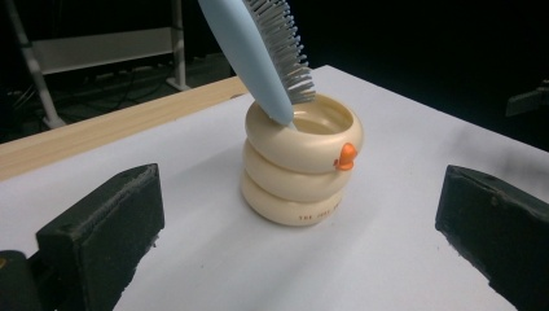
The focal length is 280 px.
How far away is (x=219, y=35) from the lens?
0.15m

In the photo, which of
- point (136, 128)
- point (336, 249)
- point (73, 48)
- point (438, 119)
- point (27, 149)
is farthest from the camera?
point (73, 48)

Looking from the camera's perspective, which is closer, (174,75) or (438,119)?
(438,119)

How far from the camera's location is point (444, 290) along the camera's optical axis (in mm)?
235

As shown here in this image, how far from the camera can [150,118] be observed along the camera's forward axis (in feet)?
1.33

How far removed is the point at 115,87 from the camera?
171.5 centimetres

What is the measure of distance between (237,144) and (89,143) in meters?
0.18

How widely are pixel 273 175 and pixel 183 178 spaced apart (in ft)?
0.38

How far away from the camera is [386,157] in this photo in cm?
38.1

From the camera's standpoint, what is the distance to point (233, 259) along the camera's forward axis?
0.23m

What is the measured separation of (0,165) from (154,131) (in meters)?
0.15

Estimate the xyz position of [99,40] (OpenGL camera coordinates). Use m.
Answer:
(-0.868, 0.567, -1.378)

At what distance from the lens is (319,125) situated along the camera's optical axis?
0.889 ft

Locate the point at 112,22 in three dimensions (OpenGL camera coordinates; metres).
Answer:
(-0.832, 0.680, -1.427)

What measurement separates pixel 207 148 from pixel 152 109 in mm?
149

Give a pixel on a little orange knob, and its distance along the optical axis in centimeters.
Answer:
(347,156), 21.2 centimeters

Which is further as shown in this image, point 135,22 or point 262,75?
point 135,22

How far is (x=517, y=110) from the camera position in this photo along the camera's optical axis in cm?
37.4
